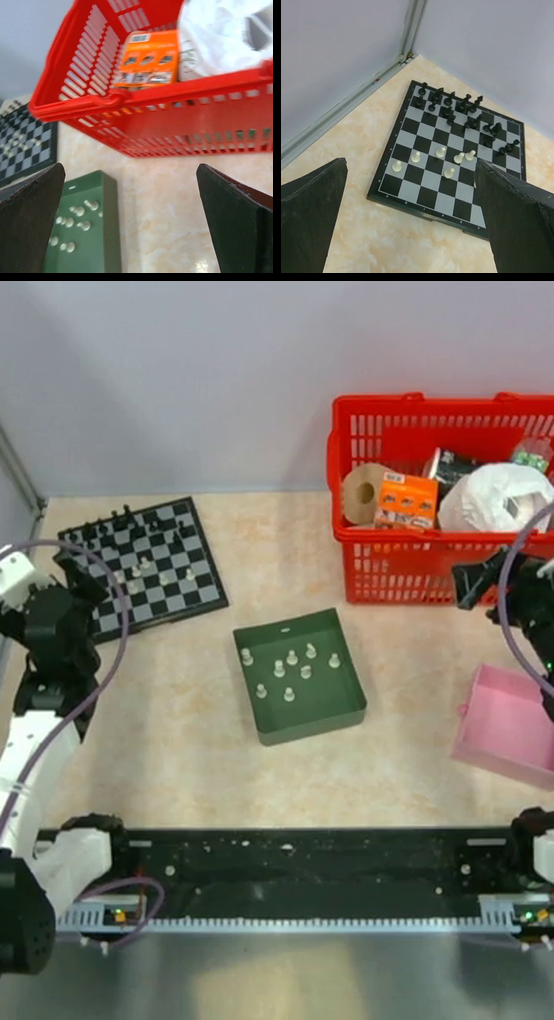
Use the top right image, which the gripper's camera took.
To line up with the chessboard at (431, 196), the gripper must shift right.
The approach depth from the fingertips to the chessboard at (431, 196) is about 8.1 centimeters.
